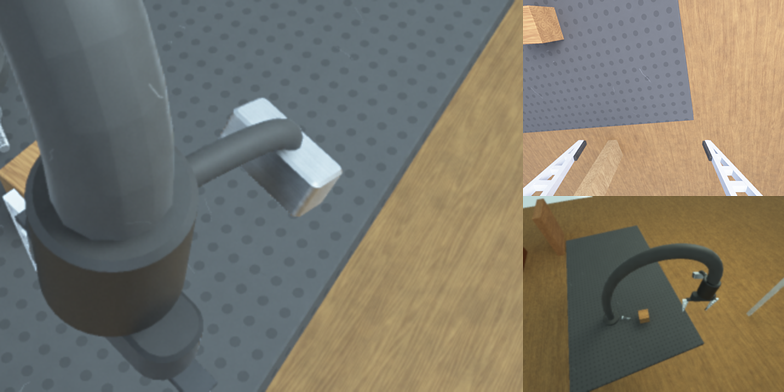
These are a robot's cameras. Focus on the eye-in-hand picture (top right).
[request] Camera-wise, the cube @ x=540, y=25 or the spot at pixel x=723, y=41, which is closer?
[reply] the cube @ x=540, y=25
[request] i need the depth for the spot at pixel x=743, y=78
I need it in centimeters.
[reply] 115.2 cm
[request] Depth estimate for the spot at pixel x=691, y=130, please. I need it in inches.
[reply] 57.3 in
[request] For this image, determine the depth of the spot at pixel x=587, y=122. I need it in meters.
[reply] 0.383 m
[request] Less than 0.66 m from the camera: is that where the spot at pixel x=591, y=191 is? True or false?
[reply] false
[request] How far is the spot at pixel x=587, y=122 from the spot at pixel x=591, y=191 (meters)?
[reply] 1.130 m
